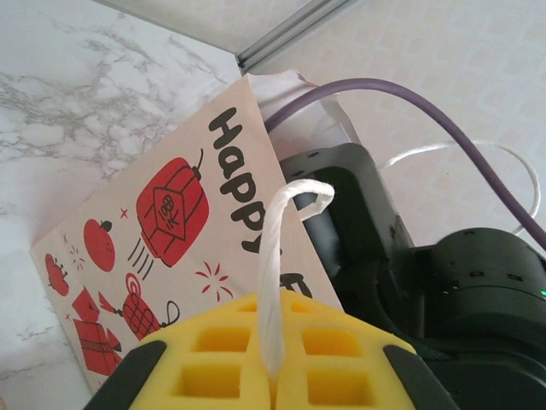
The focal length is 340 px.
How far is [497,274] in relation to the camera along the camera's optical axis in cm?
14.6

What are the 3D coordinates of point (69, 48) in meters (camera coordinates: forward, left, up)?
(0.375, 0.230, 0.176)

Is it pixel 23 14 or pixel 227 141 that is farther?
pixel 23 14

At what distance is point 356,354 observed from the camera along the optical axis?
6.4 cm

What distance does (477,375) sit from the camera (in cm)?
12.6

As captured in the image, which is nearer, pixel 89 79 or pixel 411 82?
pixel 89 79

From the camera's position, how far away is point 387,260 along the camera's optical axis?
0.154 metres

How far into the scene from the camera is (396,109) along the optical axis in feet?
1.946

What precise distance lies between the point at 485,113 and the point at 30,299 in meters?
0.634

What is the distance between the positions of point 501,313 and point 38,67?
0.432m

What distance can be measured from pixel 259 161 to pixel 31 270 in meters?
0.252

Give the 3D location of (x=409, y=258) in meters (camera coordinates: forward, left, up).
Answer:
(0.182, -0.075, -0.030)

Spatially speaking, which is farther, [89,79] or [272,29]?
[272,29]

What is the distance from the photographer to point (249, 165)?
5.92 inches

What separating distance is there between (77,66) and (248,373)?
430mm

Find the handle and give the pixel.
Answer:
(275,256)

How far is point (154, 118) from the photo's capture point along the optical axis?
447 mm

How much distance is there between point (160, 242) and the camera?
0.610 feet
